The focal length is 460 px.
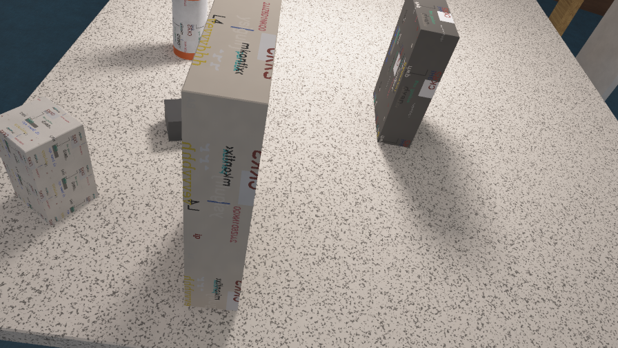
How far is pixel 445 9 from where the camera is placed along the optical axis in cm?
72.2

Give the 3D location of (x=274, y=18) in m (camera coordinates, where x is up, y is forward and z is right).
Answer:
(0.141, 0.416, -0.031)

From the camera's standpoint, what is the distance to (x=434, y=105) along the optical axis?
923 mm

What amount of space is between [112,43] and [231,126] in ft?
2.14

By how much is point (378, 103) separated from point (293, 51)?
0.24 meters

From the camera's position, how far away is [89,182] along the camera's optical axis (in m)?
0.59

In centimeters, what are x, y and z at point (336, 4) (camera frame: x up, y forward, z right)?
(43.0, 116.5, 7.1)

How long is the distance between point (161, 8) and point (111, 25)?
5.01 inches

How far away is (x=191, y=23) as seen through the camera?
0.82m

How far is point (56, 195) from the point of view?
0.56 metres

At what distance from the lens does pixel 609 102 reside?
2.41 m

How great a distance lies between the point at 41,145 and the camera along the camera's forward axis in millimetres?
498

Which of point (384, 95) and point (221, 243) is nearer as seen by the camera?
point (221, 243)

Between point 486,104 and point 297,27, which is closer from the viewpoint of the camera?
point 486,104

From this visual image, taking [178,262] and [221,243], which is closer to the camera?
[221,243]

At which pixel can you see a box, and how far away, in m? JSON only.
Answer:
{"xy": [224, 145], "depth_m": 0.355}

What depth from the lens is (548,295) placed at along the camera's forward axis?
0.64m

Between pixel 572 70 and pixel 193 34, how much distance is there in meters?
0.93
